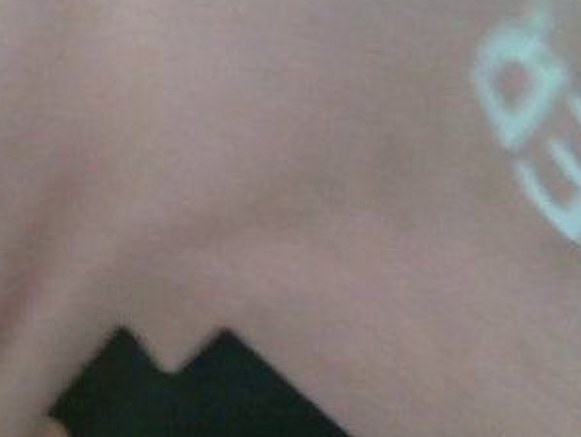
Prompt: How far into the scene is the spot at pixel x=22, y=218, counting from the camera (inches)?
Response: 3.6

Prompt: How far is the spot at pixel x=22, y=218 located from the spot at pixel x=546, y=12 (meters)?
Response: 0.071

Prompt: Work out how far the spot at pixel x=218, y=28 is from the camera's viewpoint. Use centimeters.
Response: 9.6

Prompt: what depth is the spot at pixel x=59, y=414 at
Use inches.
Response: 3.4

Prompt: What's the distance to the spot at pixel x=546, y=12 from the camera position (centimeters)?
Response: 10.2

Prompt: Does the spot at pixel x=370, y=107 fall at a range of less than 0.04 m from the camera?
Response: No.

